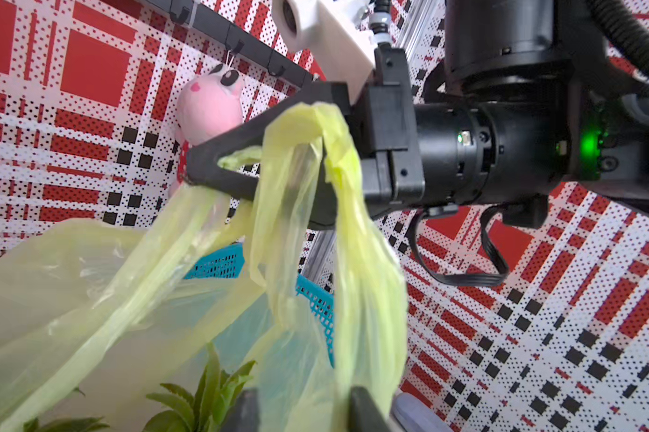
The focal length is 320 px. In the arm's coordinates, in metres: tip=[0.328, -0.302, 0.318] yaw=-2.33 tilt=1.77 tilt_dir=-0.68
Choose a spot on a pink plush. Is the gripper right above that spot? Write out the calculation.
Pink plush: pixel (209, 108)
Spot straight below the gripper: (300, 405)
Error right in the image ≈ -0.150 m
Error up in the image ≈ 0.358 m
Image right, in the arm's axes = (cos(yaw), sin(yaw)) = (cos(-2.33), sin(-2.33)) = (-0.688, -0.725)
Image up, in the arm's axes = (-sin(yaw), cos(yaw)) = (0.725, -0.688)
Move = error right × image right + error up × image up = -0.150 × (-0.688, -0.725) + 0.358 × (0.725, -0.688) = (0.363, -0.138) m
Goal = tip + move = (0.328, -0.302) + (0.363, -0.138) = (0.691, -0.440) m
Distance to move = √(0.363² + (-0.138)²) = 0.388 m
Lined up (within 0.02 m)? 0.388 ≥ 0.02, so no
